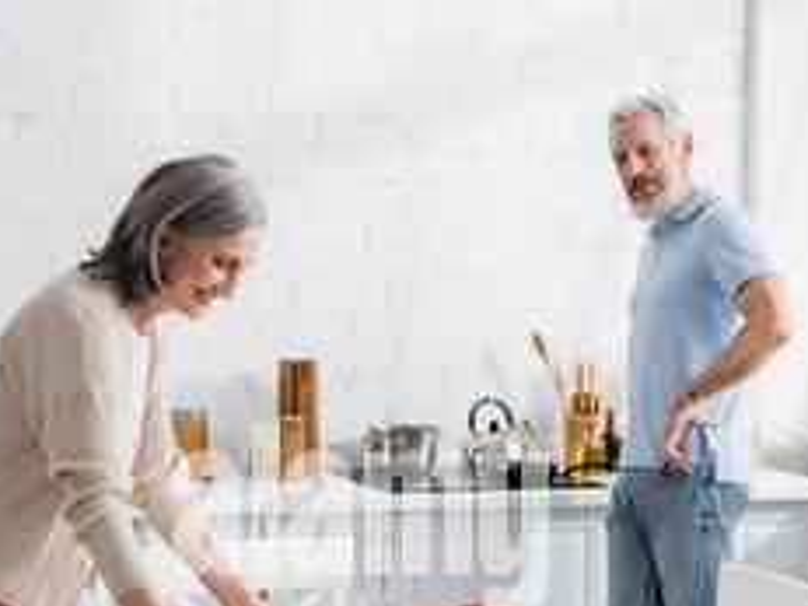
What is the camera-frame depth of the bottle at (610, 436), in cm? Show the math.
Edge pixels: (609, 407), (613, 472)
Real span across the line of sight ≈ 15.3 cm
Span in pixels = √((613 - 609)² + (472 - 407)²) = 65 px
Focal length ≈ 2330 px
Distance = focal length · real span / span in pixels = 2330 · 15.3 / 65 = 548.4 cm
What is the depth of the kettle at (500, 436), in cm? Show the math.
Edge pixels: (495, 396), (495, 487)
Real span across the line of sight ≈ 21.2 cm
Span in pixels = 487 - 396 = 91 px
Distance = focal length · real span / span in pixels = 2330 · 21.2 / 91 = 542.8 cm
